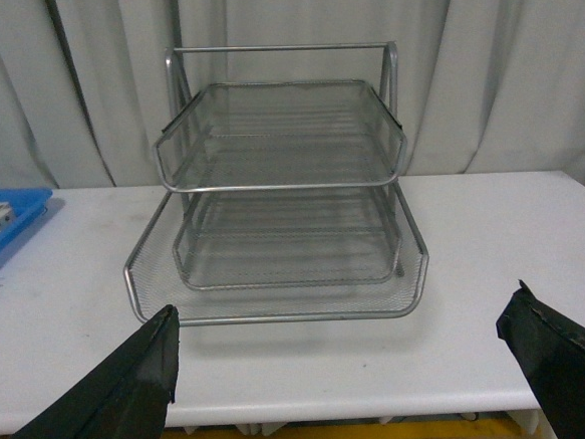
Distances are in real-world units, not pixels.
The segment joining pixel (329, 121) and pixel (414, 135) has a length of 6.1 in.
From the camera's viewpoint, the farther of pixel (534, 325) and pixel (414, 135) is pixel (414, 135).
Along the camera's viewing axis, pixel (216, 211) is 25.7 in out.
Seen from the camera, pixel (329, 121) lies at a depth of 27.0 in.
Between pixel (216, 211) and pixel (236, 209), the distance is 1.3 in.
Measured point to point, pixel (520, 236) and pixel (99, 146) are 27.6 in apart.
Pixel (236, 209) appears at a camera distance of 26.0 in.
